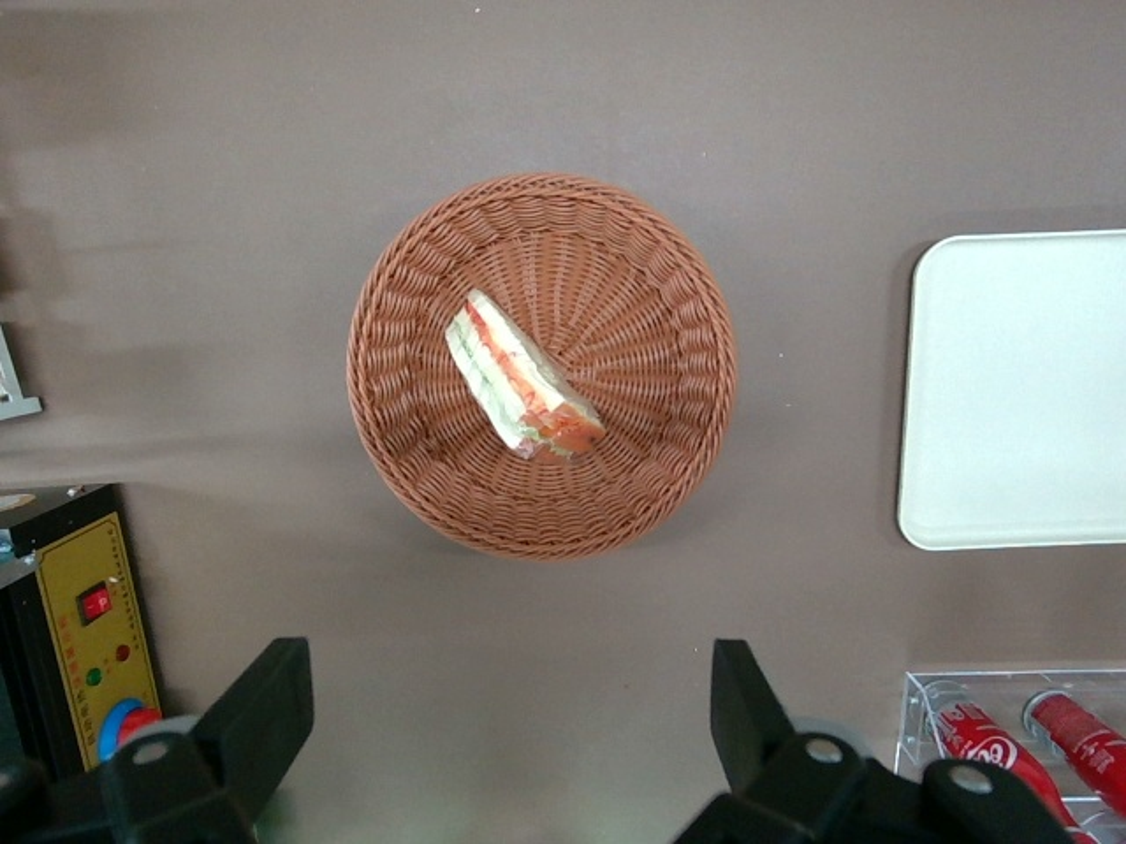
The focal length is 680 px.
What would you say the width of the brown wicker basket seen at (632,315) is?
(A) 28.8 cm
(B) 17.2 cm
A
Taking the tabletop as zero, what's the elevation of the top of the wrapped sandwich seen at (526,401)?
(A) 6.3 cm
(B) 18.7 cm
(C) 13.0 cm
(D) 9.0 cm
C
